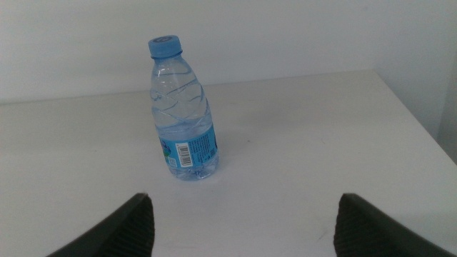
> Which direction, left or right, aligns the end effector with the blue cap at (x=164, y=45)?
Left
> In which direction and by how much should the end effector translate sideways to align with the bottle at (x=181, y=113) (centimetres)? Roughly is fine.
6 centimetres to the left
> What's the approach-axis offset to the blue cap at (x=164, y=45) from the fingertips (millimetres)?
222 millimetres
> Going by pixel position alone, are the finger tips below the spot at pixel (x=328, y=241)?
No
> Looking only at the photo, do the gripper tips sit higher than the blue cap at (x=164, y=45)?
No
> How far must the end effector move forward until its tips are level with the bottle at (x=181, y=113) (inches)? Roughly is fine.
9 inches
